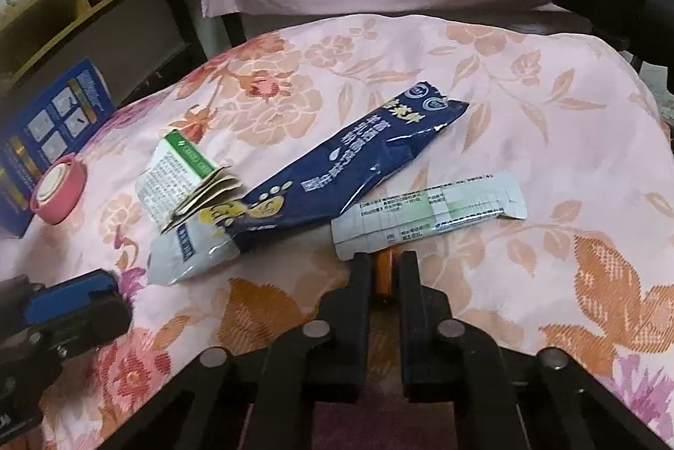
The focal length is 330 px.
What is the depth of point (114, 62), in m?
0.912
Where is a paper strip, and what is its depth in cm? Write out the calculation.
Location: (431, 211)
Endpoints: (332, 234), (521, 192)
Span in pixels = sqrt((521 - 332)^2 + (234 - 192)^2) = 194 px
True span ≈ 7.9 cm
Distance from the camera = focal length * true span / span in pixels = 330 * 7.9 / 194 = 13.4 cm
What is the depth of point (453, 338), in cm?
7.4
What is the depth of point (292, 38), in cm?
22.7
